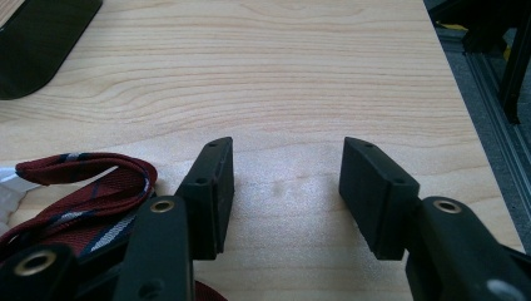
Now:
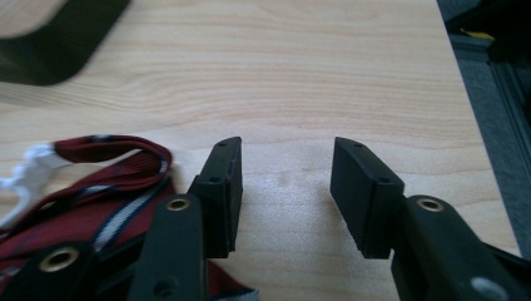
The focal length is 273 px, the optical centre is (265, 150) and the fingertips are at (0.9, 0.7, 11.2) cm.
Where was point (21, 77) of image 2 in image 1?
out of view
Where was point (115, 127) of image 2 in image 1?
[91, 141]
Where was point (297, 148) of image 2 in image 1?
[290, 154]
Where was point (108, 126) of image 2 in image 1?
[82, 140]
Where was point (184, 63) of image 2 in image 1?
[164, 68]
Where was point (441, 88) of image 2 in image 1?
[432, 83]
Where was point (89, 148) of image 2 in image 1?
[61, 169]
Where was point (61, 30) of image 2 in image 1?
[23, 37]
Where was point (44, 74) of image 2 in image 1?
[7, 87]
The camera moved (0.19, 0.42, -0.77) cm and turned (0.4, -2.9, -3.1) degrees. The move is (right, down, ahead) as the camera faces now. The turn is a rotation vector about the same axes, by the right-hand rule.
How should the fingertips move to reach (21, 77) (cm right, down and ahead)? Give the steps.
Match in image 1: out of view, so can't triangulate
Depth by eye ≈ 14.2 cm
Right of the camera = (x − centre x) × depth ÷ focal length = (21 − 265) × 14.2 ÷ 273 = -12.7 cm
Down from the camera = (y − centre y) × depth ÷ focal length = (77 − 150) × 14.2 ÷ 273 = -3.8 cm
Offset = (right, down, depth) − fingertips = (-12.7, -3.8, 14.2) − (0.9, 0.7, 11.2) = (-13.6, -4.5, 3.0) cm
Between the fingers? no
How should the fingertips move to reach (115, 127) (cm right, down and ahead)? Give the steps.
Match in image 1: (91, 141)
Lens distortion: small
With the camera's turn undone = (91, 141) rotated by (-0.4, 2.9, 3.1) degrees = (111, 134)
Parallax in y = 134 − 127 = 7 px, too small to triangulate
Depth by eye ≈ 13.3 cm
Right of the camera = (x − centre x) × depth ÷ focal length = (115 − 265) × 13.3 ÷ 273 = -7.3 cm
Down from the camera = (y − centre y) × depth ÷ focal length = (127 − 150) × 13.3 ÷ 273 = -1.1 cm
Offset = (right, down, depth) − fingertips = (-7.3, -1.1, 13.3) − (0.9, 0.7, 11.2) = (-8.2, -1.8, 2.1) cm
Between the fingers? no
